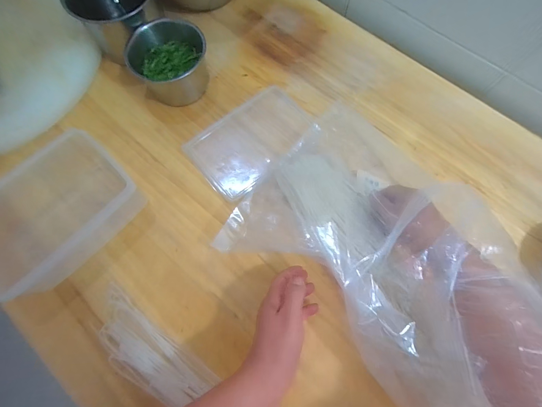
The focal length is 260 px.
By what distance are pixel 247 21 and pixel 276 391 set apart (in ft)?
2.05

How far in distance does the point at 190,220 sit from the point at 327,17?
497mm

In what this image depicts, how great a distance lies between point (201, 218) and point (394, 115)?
39.0 centimetres

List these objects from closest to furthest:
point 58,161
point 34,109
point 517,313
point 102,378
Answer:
point 517,313
point 102,378
point 58,161
point 34,109

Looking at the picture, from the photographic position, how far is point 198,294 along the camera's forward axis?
39.3 cm

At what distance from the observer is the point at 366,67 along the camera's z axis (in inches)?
19.23

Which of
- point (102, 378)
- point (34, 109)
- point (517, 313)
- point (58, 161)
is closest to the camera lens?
point (517, 313)

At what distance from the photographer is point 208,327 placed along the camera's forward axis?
37.6cm

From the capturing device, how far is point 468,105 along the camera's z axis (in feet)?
1.54

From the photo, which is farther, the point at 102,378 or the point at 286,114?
the point at 286,114

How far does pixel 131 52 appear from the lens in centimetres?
43.1

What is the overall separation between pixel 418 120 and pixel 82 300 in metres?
0.63

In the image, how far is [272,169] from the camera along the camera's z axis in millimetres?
408

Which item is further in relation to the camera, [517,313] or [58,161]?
[58,161]

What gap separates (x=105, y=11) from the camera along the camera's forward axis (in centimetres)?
46.5

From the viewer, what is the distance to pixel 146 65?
0.47 m

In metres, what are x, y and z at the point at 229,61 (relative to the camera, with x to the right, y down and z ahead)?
(-0.082, -0.278, 0.501)

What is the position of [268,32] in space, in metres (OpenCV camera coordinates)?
(-0.006, -0.345, 0.518)

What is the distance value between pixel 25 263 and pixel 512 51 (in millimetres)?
839

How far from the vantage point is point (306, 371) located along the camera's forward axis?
357 millimetres

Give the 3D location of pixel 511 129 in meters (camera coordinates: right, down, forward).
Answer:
(0.423, -0.131, 0.452)

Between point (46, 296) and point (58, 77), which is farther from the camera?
point (58, 77)

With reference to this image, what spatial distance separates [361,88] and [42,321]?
0.64 metres
